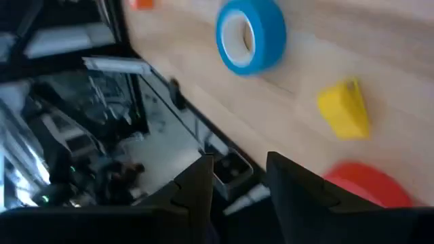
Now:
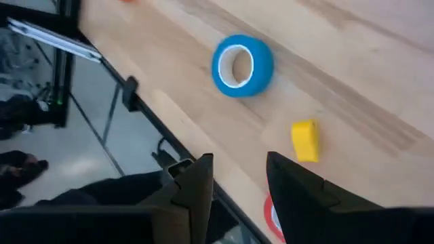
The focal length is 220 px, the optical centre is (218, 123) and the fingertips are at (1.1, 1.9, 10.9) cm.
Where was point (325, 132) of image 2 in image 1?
[369, 91]
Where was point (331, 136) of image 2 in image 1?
[378, 95]
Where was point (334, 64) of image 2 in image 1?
out of view
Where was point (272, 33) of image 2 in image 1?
out of view
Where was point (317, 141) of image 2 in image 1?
[359, 108]
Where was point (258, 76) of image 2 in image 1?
[262, 43]
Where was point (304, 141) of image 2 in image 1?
[337, 114]
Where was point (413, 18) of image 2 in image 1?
out of view
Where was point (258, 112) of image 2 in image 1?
[283, 85]
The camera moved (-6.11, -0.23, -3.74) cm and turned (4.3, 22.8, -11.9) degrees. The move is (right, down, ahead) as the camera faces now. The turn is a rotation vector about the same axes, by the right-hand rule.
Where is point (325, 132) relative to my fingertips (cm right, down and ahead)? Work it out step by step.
Match in image 1: (369, 91)
Lens distortion: small
Without the rotation = (369, 91) rotated by (-4.3, -22.8, 11.9) degrees = (265, 130)
Disparity in x = 265 − 325 = -60 px
Pixels from centre = 265 − 218 = 47 px
Depth = (focal length × move right − pixels from centre × move ahead) ÷ disparity = (220 × (-6.11) − 47 × (-3.74)) ÷ (-60) = (-1344.2 − (-175.78)) ÷ (-60) = -1168.42 ÷ (-60) = 19.5 cm
Right of the camera ≈ 9.7 cm
Down from the camera ≈ 0.8 cm
Offset = (right, down, depth) − fingertips = (9.7, 0.8, 19.5) − (1.1, 1.9, 10.9) = (8.6, -1.1, 8.6) cm
Between the fingers? no
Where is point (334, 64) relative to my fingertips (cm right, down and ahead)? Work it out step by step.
Match in image 1: out of view, so can't triangulate
Depth by eye ≈ 18.8 cm
Right of the camera ≈ 10.1 cm
Down from the camera ≈ -5.1 cm
Offset = (right, down, depth) − fingertips = (10.1, -5.1, 18.8) − (1.1, 1.9, 10.9) = (9.0, -7.0, 7.9) cm
Between the fingers? no
